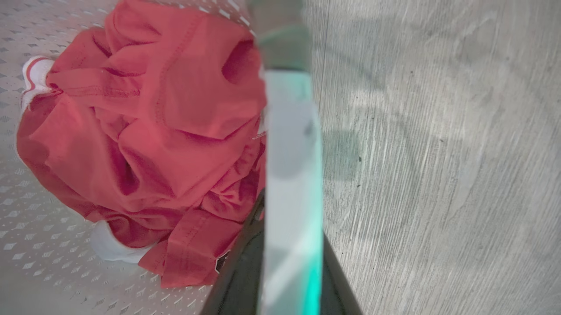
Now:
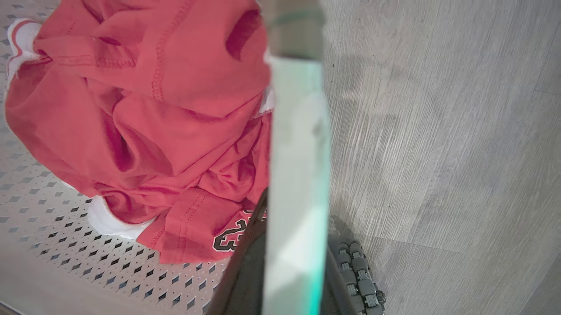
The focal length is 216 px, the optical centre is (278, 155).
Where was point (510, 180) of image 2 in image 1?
out of view
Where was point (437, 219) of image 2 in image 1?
out of view
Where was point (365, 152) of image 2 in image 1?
[425, 296]
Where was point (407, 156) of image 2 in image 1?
[504, 303]
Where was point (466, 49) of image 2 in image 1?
out of view
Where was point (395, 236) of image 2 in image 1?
out of view
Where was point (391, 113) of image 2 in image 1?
[476, 239]
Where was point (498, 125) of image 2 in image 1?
out of view
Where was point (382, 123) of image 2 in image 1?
[458, 253]
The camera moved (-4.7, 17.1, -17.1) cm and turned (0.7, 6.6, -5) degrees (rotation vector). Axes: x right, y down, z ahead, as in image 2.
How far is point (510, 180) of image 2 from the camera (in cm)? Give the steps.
Match in image 1: out of view, so can't triangulate
Estimated depth ≈ 37.2 cm
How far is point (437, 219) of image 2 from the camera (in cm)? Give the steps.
Match in image 1: out of view, so can't triangulate
Estimated depth ≈ 41.2 cm
